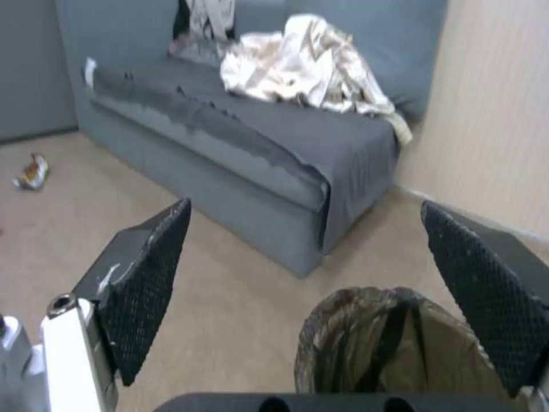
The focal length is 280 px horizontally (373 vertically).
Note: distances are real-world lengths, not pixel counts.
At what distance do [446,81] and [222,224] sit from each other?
0.943 metres

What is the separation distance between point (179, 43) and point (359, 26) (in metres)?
0.929

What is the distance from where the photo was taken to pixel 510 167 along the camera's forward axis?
1.039 metres

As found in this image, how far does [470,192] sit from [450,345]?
3.263 feet

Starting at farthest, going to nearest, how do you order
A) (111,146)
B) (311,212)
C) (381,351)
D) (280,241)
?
(111,146) > (280,241) > (311,212) > (381,351)

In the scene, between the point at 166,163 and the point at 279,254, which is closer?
the point at 279,254

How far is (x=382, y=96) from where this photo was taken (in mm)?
1010

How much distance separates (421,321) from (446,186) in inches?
39.20

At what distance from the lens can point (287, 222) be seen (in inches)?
28.70

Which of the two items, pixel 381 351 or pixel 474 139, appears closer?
pixel 381 351

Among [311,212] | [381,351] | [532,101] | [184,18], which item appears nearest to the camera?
[381,351]

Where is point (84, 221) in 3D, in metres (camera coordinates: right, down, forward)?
(-0.590, 0.023, 0.870)

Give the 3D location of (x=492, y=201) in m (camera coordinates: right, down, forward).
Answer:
(0.854, -0.028, 1.096)

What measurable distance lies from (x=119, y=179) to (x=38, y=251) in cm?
39.0

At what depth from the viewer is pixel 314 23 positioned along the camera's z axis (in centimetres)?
95.5

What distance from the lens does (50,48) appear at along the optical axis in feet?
4.180

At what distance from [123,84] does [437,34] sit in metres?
1.144

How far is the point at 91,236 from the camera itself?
2.673 feet

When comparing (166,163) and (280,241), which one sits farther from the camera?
(166,163)

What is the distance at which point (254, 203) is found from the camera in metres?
0.788

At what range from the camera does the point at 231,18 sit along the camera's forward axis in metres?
1.365

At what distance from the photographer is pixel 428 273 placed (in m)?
0.838

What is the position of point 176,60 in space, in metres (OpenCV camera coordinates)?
(-0.487, -0.566, 1.403)
